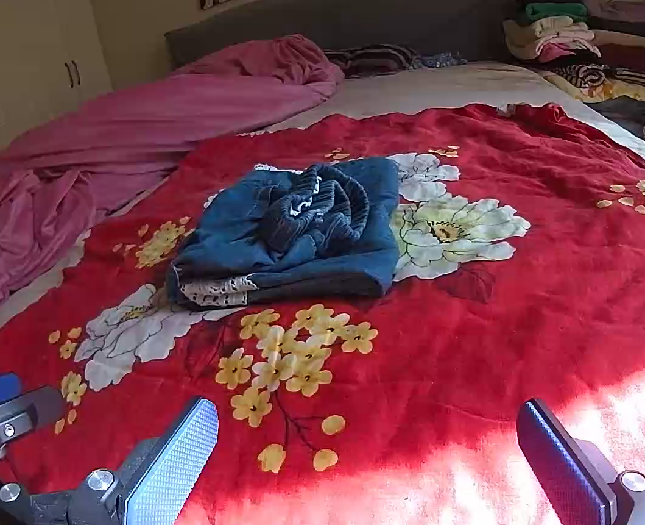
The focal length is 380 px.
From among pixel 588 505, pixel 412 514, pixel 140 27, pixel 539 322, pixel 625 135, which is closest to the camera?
pixel 588 505

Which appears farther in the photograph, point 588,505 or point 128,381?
point 128,381

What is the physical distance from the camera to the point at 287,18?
6.187 feet

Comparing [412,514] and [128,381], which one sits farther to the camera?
[128,381]

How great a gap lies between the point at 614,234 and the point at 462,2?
2.012m

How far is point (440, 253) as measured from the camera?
0.929 ft

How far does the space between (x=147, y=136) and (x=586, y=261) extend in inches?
33.12

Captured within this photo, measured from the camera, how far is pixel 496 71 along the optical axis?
4.104 ft

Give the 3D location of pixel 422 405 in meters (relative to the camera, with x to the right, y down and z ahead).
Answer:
(0.051, 0.074, 0.181)

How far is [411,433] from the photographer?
16.9 cm

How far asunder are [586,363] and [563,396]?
0.097ft

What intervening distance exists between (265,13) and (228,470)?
240.3 cm

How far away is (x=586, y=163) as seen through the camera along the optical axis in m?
0.352

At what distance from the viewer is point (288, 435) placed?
0.618ft

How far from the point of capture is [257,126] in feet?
3.110

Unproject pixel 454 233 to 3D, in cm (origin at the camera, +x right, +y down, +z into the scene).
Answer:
(11.5, -2.7, 31.4)

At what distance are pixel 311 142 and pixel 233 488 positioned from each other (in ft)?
1.908

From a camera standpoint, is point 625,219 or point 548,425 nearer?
point 548,425

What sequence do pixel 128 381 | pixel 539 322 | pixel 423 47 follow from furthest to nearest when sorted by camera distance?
pixel 423 47 → pixel 128 381 → pixel 539 322

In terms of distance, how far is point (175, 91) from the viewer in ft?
2.580

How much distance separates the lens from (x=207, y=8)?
204.5cm

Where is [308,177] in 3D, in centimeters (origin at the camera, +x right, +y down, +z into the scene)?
(-1.3, -7.3, 32.0)
